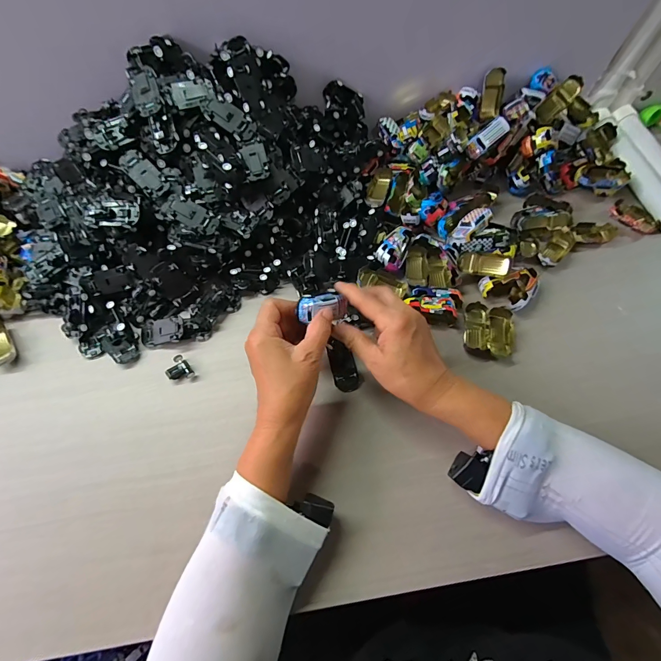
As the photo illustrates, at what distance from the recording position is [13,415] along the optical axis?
38.4 centimetres

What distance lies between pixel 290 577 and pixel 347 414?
15.9cm

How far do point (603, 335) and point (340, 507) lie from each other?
37.5 cm

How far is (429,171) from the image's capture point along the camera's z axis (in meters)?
0.484

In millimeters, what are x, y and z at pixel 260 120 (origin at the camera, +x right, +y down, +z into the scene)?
(-85, -254, 420)

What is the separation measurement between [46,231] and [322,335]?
394mm

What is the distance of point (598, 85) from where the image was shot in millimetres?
517

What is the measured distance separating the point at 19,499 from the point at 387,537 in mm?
364

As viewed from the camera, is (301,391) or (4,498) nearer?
(301,391)

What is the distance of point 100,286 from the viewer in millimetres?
424

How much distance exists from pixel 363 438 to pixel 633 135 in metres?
0.588

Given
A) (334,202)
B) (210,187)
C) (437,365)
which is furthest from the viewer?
(334,202)

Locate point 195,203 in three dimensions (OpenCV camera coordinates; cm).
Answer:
(-16.0, -15.0, 40.9)

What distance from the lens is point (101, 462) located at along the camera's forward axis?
14.13 inches

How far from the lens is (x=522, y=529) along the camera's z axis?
328 mm

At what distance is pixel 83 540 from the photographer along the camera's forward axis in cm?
33.0

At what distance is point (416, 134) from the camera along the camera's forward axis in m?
0.477

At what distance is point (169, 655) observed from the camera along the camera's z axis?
245mm

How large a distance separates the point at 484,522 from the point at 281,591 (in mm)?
197

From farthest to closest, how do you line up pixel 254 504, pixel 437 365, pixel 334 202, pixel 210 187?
pixel 334 202
pixel 210 187
pixel 437 365
pixel 254 504

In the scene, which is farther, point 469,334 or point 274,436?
point 469,334

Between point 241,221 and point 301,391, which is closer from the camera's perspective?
point 301,391

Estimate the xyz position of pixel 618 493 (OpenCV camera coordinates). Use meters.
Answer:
(0.236, 0.134, 0.283)
